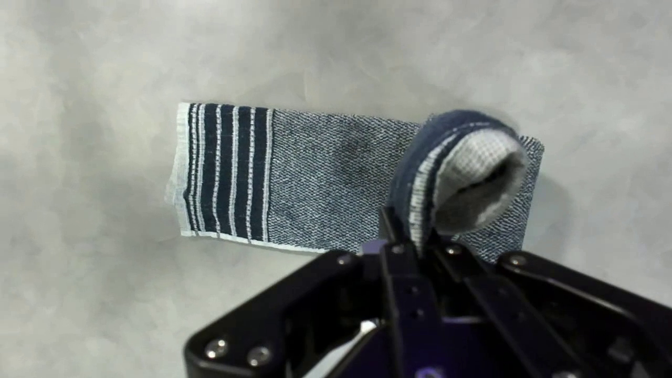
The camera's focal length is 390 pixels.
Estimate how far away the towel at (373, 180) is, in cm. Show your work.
Physical span ≈ 39.4 cm
Edge pixels: (172, 169), (533, 189)
Span in pixels = sqrt((533 - 172)^2 + (189 - 169)^2) = 362 px
Depth = focal length * physical span / span in pixels = 390 * 39.4 / 362 = 42.4 cm
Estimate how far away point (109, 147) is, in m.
0.480
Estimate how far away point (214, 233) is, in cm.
45.6
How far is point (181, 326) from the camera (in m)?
0.483
